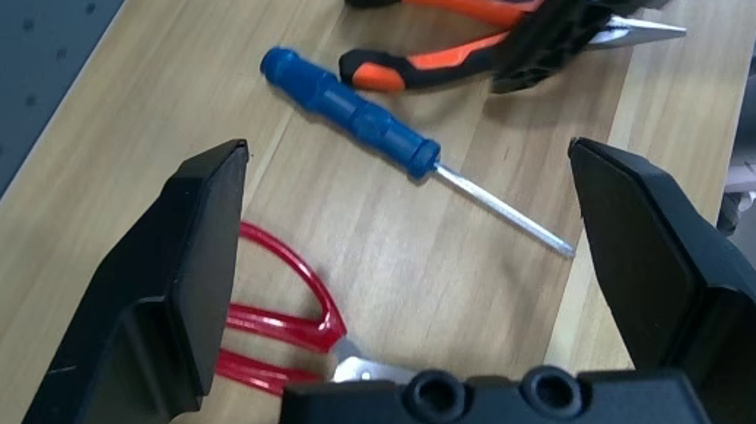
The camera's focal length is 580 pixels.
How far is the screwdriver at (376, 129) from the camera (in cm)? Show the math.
Actual size ≈ 16.1 cm
Opposite edges: (264, 56), (570, 257)
Size in the image = √((570 − 264)² + (257 − 56)²) = 366 px
Depth = focal length × actual size / size in the image = 580 × 16.1 / 366 = 25.5 cm
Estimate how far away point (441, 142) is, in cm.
26.4
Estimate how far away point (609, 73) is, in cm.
27.6
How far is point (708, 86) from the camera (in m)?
0.275
